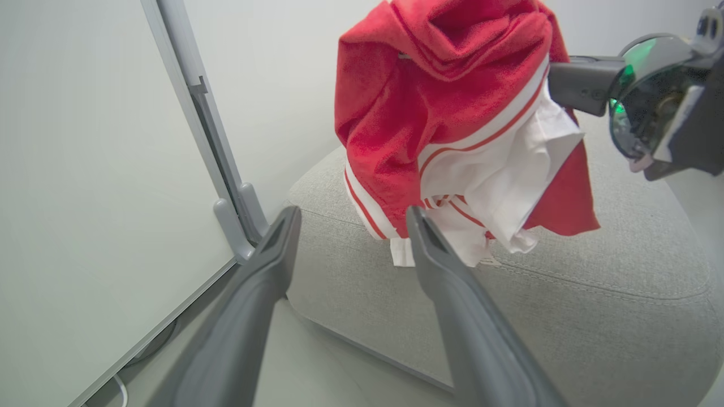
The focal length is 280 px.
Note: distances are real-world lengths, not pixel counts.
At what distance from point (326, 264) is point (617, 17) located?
127.2cm

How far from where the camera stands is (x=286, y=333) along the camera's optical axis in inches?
23.45

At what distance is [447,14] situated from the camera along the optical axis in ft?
0.388

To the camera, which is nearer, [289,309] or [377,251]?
[377,251]

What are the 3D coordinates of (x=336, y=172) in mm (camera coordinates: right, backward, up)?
(-42, -450, 36)

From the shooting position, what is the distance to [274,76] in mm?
719

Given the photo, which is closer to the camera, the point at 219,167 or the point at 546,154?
the point at 546,154

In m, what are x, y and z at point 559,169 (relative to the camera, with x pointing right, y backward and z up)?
(0.110, -0.153, 0.013)

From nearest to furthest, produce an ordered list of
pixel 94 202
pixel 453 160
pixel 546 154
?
1. pixel 546 154
2. pixel 453 160
3. pixel 94 202

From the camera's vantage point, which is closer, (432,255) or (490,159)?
(432,255)

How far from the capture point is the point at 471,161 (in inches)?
6.34

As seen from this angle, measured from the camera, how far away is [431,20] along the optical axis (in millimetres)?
121

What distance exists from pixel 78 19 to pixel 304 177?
1.323 feet

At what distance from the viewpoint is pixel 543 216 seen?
179 mm

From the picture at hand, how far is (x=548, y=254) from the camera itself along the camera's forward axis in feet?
0.886

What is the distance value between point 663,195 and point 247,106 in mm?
763

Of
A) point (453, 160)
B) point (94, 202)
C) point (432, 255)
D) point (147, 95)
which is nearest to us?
point (432, 255)

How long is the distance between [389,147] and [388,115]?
1.8 centimetres

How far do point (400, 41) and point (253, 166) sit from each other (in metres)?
0.671

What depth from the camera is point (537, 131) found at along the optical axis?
141mm

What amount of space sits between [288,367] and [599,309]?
522 mm

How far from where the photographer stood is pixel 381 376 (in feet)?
1.655

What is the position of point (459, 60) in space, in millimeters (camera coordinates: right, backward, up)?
(43, -122, 60)
